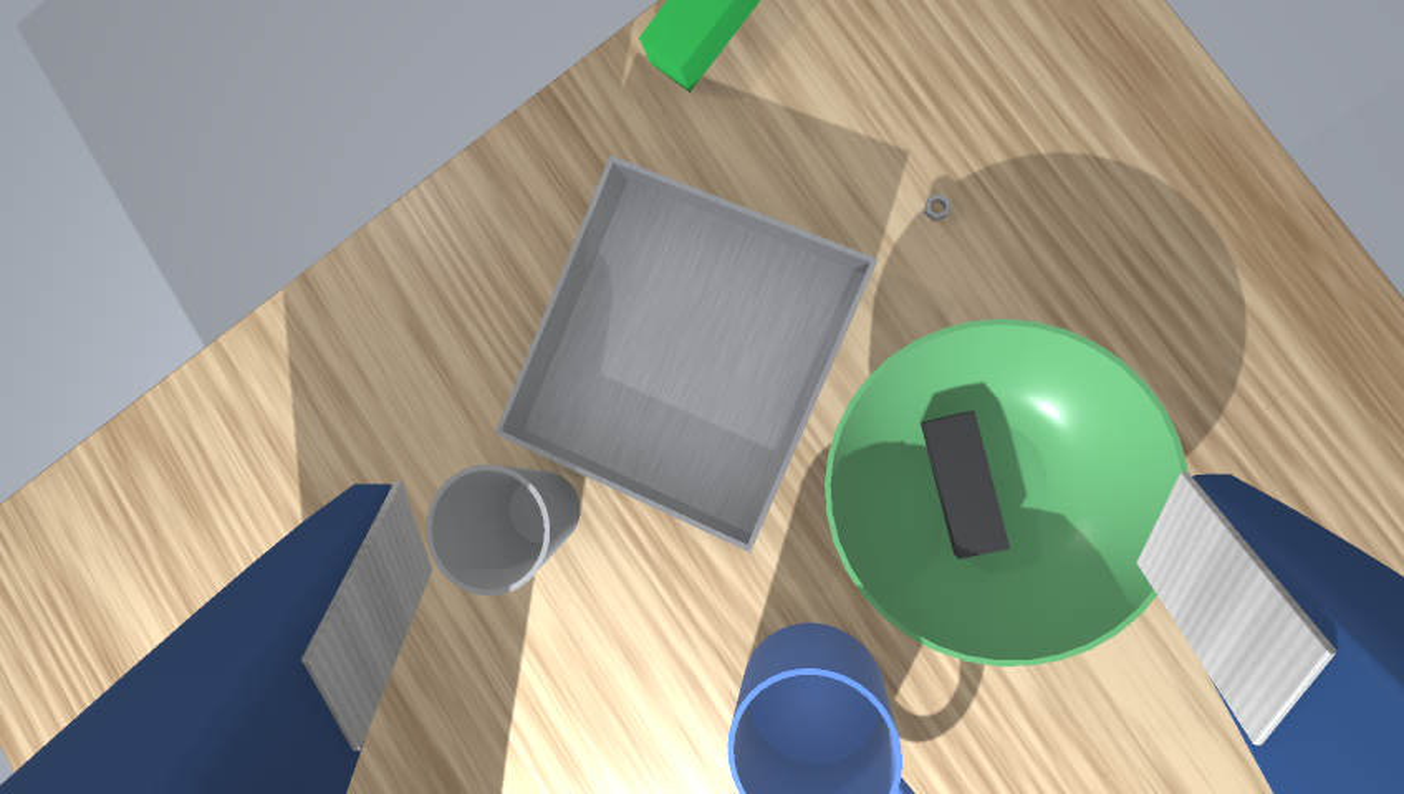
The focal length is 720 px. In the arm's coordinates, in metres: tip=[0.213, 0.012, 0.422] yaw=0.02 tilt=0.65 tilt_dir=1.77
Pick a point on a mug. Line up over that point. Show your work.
Mug: pixel (813, 718)
Going straight down, the gripper lands at: (804, 436)
Offset right in the image ≈ 0.002 m
Offset up in the image ≈ -0.167 m
Image right, in the arm's axes = (cos(yaw), sin(yaw)) = (cos(0.02), sin(0.02)) = (1.000, 0.020)
Image up, in the arm's axes = (-sin(yaw), cos(yaw)) = (-0.020, 1.000)
Move = offset right × image right + offset up × image up = 0.002 × (1.000, 0.020) + (-0.167) × (-0.020, 1.000) = (0.005, -0.167) m
New position = tip + move = (0.213, 0.012) + (0.005, -0.167) = (0.218, -0.155) m
Length of the move = √(0.005² + (-0.167)²) = 0.167 m
Lined up to begin with (within 0.02 m)? 0.167 ≥ 0.02, so no
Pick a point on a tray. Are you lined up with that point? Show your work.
Tray: pixel (684, 349)
Going straight down, the gripper lands at: (804, 436)
Offset right in the image ≈ -0.073 m
Offset up in the image ≈ 0.054 m
Image right, in the arm's axes = (cos(yaw), sin(yaw)) = (cos(0.02), sin(0.02)) = (1.000, 0.020)
Image up, in the arm's axes = (-sin(yaw), cos(yaw)) = (-0.020, 1.000)
Move = offset right × image right + offset up × image up = -0.073 × (1.000, 0.020) + 0.054 × (-0.020, 1.000) = (-0.074, 0.053) m
New position = tip + move = (0.213, 0.012) + (-0.074, 0.053) = (0.139, 0.065) m
Length of the move = √((-0.074)² + 0.053²) = 0.091 m
Lined up (within 0.02 m)? 0.091 ≥ 0.02, so no
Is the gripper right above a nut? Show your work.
Nut: pixel (941, 200)
Going straight down, the gripper lands at: (804, 436)
Offset right in the image ≈ 0.081 m
Offset up in the image ≈ 0.136 m
Image right, in the arm's axes = (cos(yaw), sin(yaw)) = (cos(0.02), sin(0.02)) = (1.000, 0.020)
Image up, in the arm's axes = (-sin(yaw), cos(yaw)) = (-0.020, 1.000)
Move = offset right × image right + offset up × image up = 0.081 × (1.000, 0.020) + 0.136 × (-0.020, 1.000) = (0.078, 0.138) m
New position = tip + move = (0.213, 0.012) + (0.078, 0.138) = (0.291, 0.150) m
Length of the move = √(0.078² + 0.138²) = 0.159 m
Lined up (within 0.02 m)? 0.159 ≥ 0.02, so no
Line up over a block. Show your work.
Block: pixel (964, 485)
Going straight down, the gripper lands at: (804, 436)
Offset right in the image ≈ 0.086 m
Offset up in the image ≈ -0.027 m
Image right, in the arm's axes = (cos(yaw), sin(yaw)) = (cos(0.02), sin(0.02)) = (1.000, 0.020)
Image up, in the arm's axes = (-sin(yaw), cos(yaw)) = (-0.020, 1.000)
Move = offset right × image right + offset up × image up = 0.086 × (1.000, 0.020) + (-0.027) × (-0.020, 1.000) = (0.087, -0.025) m
New position = tip + move = (0.213, 0.012) + (0.087, -0.025) = (0.300, -0.013) m
Length of the move = √(0.087² + (-0.025)²) = 0.091 m
Lined up to begin with (within 0.02 m)? 0.091 ≥ 0.02, so no
